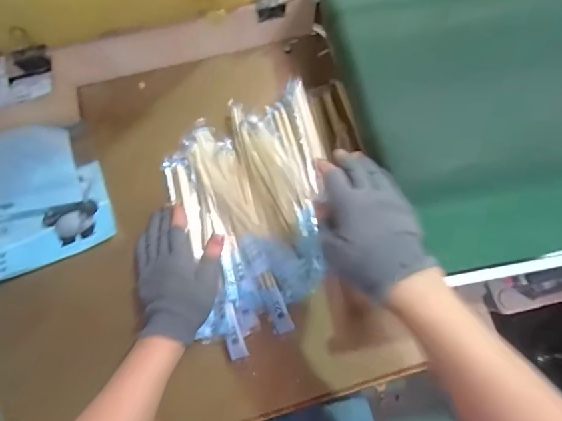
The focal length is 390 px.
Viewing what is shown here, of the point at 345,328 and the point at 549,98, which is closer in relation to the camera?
the point at 345,328

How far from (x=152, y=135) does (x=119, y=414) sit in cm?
36.4

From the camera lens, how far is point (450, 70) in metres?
0.606

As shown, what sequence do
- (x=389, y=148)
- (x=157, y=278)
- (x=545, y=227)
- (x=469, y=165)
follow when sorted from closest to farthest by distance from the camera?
(x=157, y=278) < (x=545, y=227) < (x=469, y=165) < (x=389, y=148)

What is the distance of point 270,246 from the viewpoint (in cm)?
46.4

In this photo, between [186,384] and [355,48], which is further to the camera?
[355,48]

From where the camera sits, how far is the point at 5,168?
49.6 centimetres

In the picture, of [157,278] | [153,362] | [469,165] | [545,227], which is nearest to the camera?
[153,362]

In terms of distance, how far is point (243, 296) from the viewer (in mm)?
462

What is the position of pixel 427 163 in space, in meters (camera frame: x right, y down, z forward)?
(0.235, -0.076, 0.634)

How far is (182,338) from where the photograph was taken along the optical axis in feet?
1.388

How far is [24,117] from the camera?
0.500m

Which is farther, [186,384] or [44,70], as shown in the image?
[44,70]

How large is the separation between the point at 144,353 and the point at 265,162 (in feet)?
0.869

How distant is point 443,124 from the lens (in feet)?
2.035

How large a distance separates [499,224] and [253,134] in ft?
1.187

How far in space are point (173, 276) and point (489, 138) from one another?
483 mm

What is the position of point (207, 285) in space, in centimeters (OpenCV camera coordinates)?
(-8.1, 8.3, 43.1)

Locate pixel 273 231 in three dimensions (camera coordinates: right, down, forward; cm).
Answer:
(-0.9, 2.6, 48.2)

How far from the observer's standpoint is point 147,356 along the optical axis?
383 millimetres

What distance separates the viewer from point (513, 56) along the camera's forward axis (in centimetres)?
55.6

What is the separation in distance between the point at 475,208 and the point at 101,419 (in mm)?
536

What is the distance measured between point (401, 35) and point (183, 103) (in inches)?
14.01
